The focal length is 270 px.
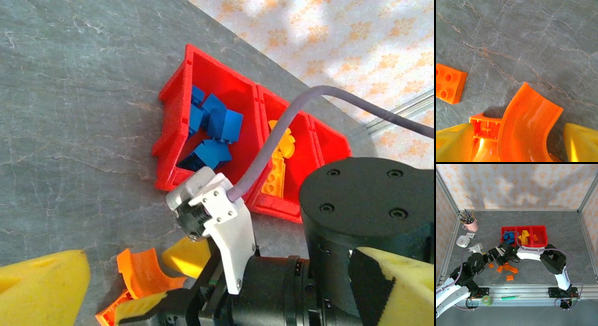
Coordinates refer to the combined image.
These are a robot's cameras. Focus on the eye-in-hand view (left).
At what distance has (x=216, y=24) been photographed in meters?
0.560

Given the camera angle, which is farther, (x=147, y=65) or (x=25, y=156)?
(x=147, y=65)

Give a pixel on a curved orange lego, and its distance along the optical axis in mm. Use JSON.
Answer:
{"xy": [139, 271], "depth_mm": 245}

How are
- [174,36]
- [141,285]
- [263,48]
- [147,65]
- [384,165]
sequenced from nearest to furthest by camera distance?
[384,165]
[141,285]
[147,65]
[174,36]
[263,48]

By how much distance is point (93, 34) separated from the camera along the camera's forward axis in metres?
0.353

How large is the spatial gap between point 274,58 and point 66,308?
0.689 metres

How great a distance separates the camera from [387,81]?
74.8 centimetres

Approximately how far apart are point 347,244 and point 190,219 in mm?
91

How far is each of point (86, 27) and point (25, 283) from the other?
373 mm

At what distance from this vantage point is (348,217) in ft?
0.376

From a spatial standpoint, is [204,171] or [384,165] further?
[204,171]

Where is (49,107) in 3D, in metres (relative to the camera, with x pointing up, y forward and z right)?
(0.059, 0.278, -0.172)

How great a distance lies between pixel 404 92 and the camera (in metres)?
0.780

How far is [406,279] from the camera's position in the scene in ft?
0.216

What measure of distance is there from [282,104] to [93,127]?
278 millimetres

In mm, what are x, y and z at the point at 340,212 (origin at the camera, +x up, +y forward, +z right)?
(-22, 118, 56)

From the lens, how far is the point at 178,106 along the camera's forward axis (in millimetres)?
313

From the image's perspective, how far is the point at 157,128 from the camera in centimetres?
35.2
